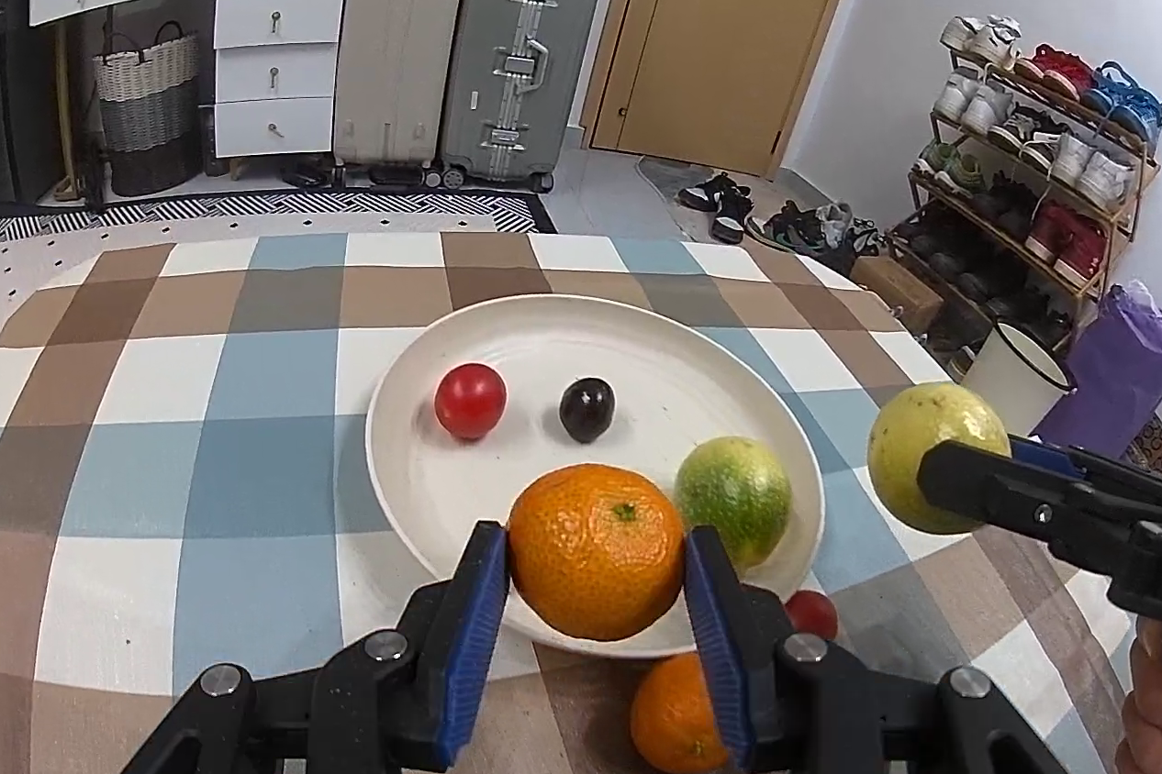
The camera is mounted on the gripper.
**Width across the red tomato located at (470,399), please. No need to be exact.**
0.03 metres, roughly.

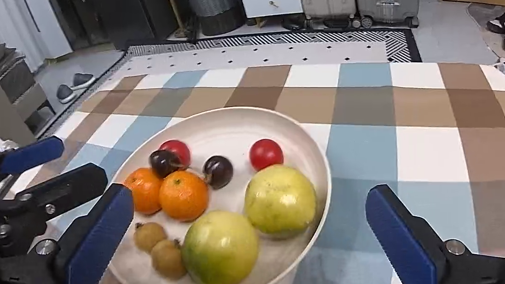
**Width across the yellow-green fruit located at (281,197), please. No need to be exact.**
0.05 metres, roughly.

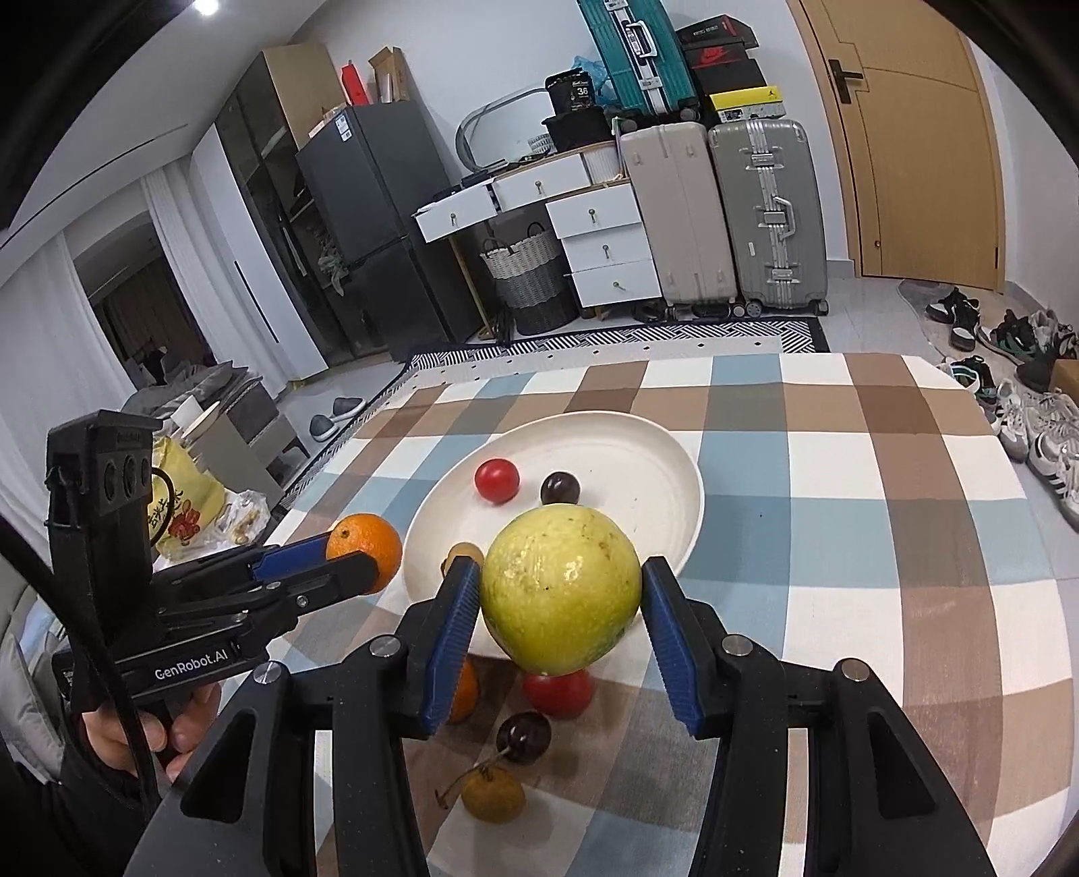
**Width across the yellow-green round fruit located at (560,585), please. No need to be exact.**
0.05 metres, roughly.

